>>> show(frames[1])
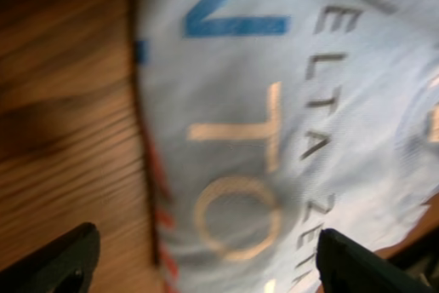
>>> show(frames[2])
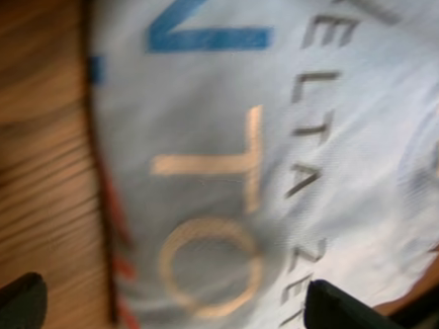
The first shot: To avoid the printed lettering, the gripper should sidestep left.
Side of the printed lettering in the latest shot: right.
